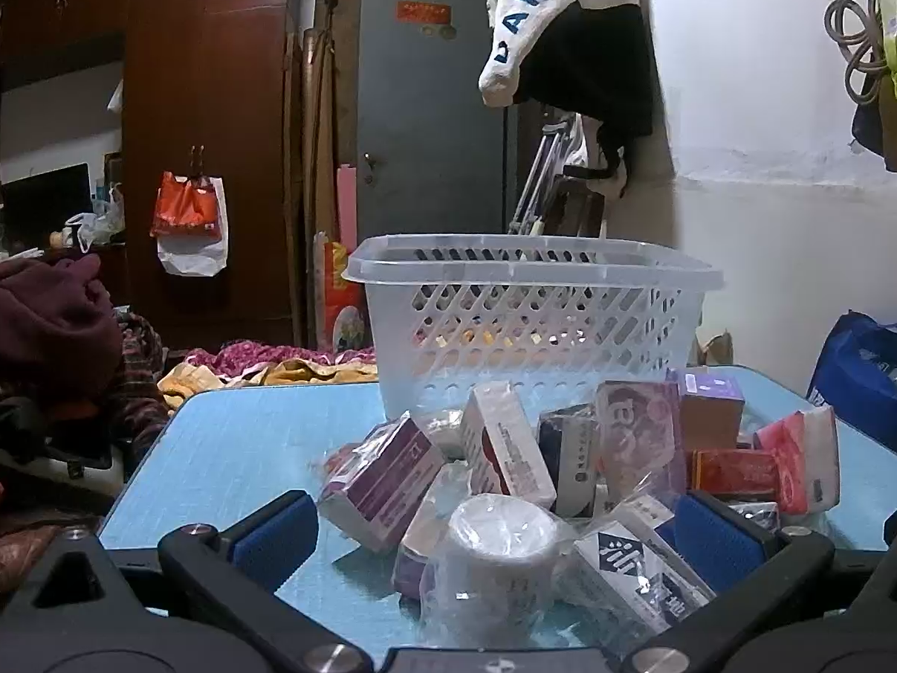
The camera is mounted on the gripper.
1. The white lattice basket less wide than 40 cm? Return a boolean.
True
